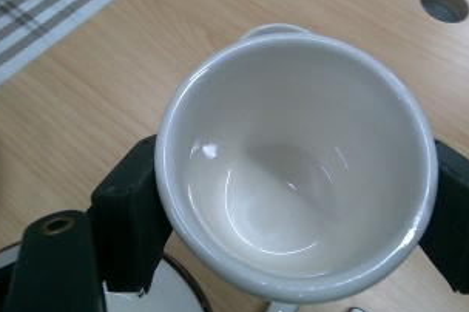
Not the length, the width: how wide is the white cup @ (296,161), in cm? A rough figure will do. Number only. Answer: 6
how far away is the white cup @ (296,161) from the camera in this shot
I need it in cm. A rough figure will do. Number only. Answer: 10
